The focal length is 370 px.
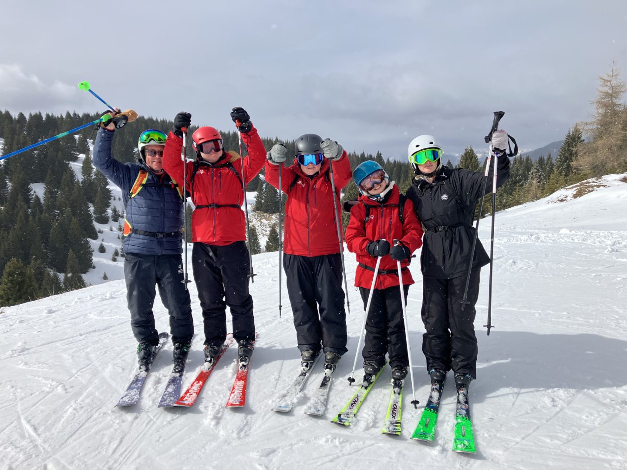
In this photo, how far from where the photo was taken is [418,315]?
5.38 m

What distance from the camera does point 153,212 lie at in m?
3.72

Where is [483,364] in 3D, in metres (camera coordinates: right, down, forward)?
(1.73, 1.32, 3.73)

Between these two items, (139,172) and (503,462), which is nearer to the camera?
(503,462)

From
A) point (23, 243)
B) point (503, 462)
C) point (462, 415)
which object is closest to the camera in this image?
point (503, 462)

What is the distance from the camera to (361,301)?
6.21 m

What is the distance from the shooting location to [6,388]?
340 cm

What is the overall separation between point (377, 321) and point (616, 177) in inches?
1225

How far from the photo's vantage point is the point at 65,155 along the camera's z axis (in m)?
79.2

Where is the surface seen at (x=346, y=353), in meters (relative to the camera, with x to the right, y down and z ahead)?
(0.37, 1.32, 4.09)

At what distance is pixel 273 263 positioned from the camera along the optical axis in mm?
10062

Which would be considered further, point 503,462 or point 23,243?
point 23,243

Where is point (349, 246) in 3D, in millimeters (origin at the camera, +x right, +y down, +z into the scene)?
(332, 109, 3346)

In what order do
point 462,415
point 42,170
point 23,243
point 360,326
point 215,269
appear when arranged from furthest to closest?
point 42,170
point 23,243
point 360,326
point 215,269
point 462,415

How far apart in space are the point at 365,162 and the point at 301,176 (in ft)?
2.28

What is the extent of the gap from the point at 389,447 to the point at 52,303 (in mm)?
7186

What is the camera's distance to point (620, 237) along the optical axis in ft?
36.7

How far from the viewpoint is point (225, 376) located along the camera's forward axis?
3.60 meters

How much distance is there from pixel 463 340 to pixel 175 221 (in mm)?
2999

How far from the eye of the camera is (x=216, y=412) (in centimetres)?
300

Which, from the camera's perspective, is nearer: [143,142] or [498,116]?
[498,116]

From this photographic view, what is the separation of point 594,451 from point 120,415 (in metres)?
3.50

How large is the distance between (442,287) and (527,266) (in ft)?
19.7
